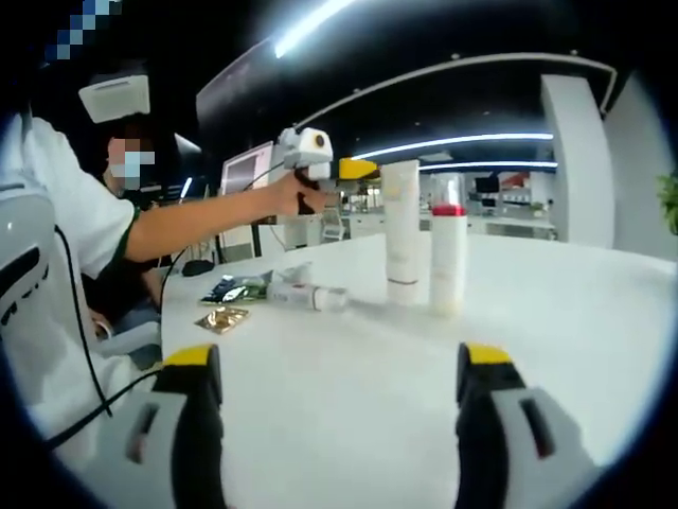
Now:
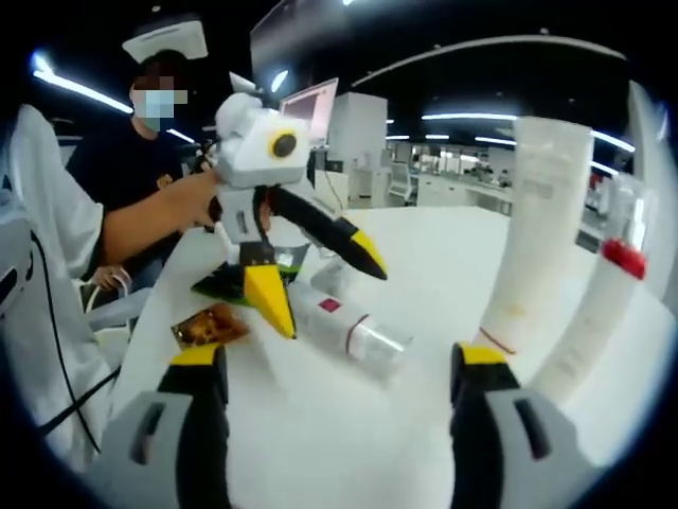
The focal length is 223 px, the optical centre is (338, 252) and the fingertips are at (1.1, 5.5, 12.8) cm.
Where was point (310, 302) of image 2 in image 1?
[286, 288]
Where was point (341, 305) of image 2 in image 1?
[305, 285]
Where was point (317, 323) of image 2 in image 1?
[293, 297]
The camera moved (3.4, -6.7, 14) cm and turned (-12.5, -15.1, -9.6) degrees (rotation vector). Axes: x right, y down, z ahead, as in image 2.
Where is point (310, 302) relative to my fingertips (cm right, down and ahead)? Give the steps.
Match in image 1: (286, 288)
Lens distortion: small
Without the rotation = (286, 288) rotated by (12.5, 15.1, 9.6) degrees = (345, 235)
Shift in y = 235 - 302 = -67 px
Pixels from centre = 235 - 252 = -17 px
Depth = (focal length · move down - pixels from centre · move ahead) / shift = (223 · (-6.7) - (-17) · 14) / (-67) = (-1494.1 - (-238)) / (-67) = -1256.1 / (-67) = 18.7 cm
Right of the camera = (x - centre x) · depth / focal length = (310 - 338) · 18.7 / 223 = -2.3 cm
Down from the camera = (y - centre y) · depth / focal length = (302 - 252) · 18.7 / 223 = 4.2 cm
From the fingertips = (right, down, depth) - fingertips = (-2.3, 4.2, 18.7) - (1.1, 5.5, 12.8) = (-3.4, -1.3, 5.9) cm
Would closing now pinch that exact spot? no
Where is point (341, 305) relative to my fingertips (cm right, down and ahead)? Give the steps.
Match in image 1: (305, 285)
Lens distortion: small
Without the rotation = (305, 285) rotated by (12.5, 15.1, 9.6) degrees = (363, 235)
Shift in y = 235 - 305 = -70 px
Pixels from centre = 235 - 252 = -17 px
Depth = (focal length · move down - pixels from centre · move ahead) / shift = (223 · (-6.7) - (-17) · 14) / (-70) = (-1494.1 - (-238)) / (-70) = -1256.1 / (-70) = 17.9 cm
Right of the camera = (x - centre x) · depth / focal length = (341 - 338) · 17.9 / 223 = 0.2 cm
Down from the camera = (y - centre y) · depth / focal length = (305 - 252) · 17.9 / 223 = 4.3 cm
From the fingertips = (right, down, depth) - fingertips = (0.2, 4.3, 17.9) - (1.1, 5.5, 12.8) = (-0.9, -1.2, 5.1) cm
Would closing now pinch that exact spot? no
